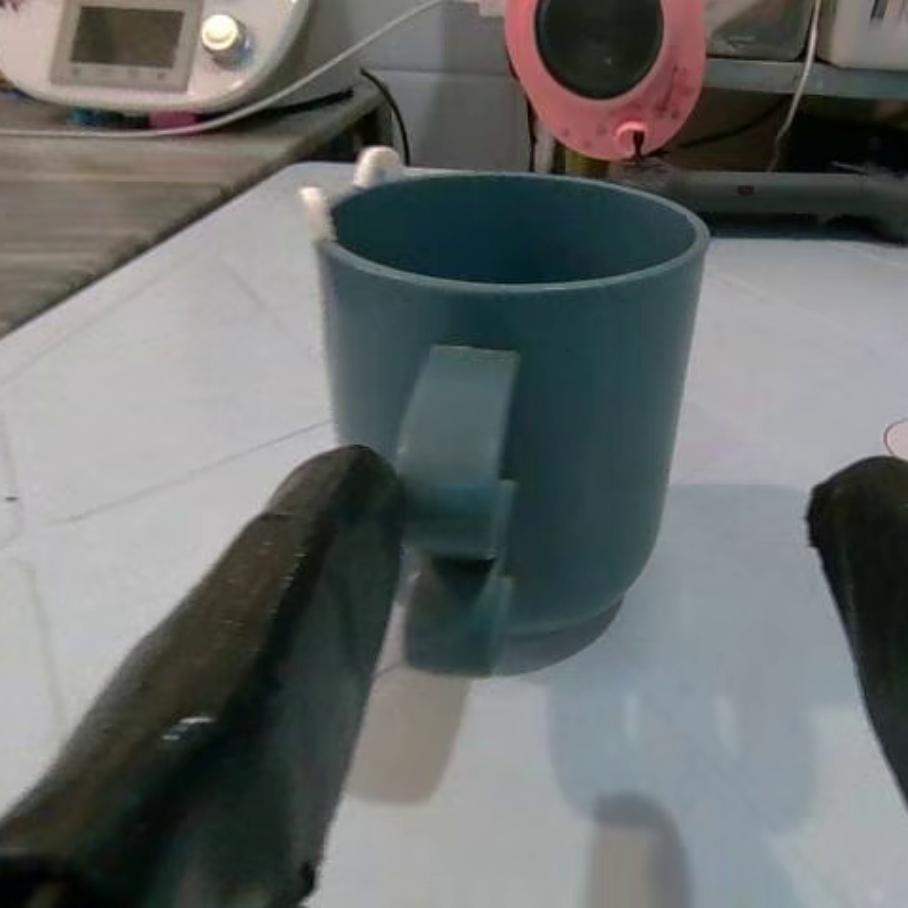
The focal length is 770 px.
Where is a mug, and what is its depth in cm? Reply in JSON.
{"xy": [509, 311], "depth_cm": 12.4}
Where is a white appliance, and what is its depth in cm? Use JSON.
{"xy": [103, 55], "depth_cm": 61.8}
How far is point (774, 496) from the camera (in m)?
0.235
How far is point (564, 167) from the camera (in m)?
0.583
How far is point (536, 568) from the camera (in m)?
0.154
